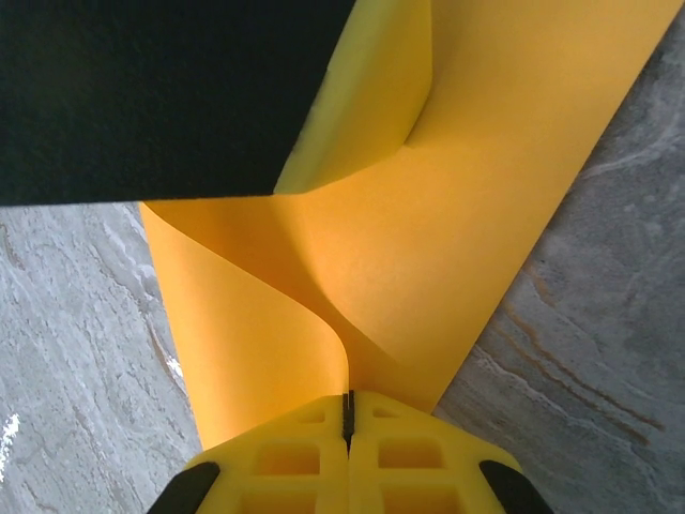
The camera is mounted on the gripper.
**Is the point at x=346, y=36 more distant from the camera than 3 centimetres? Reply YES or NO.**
YES

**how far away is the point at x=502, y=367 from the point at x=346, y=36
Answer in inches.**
2.6 inches

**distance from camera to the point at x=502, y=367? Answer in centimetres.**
8.1 centimetres

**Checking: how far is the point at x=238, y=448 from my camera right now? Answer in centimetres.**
6.8 centimetres

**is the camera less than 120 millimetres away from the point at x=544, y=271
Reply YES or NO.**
YES

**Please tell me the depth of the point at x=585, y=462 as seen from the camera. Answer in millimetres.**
76 millimetres

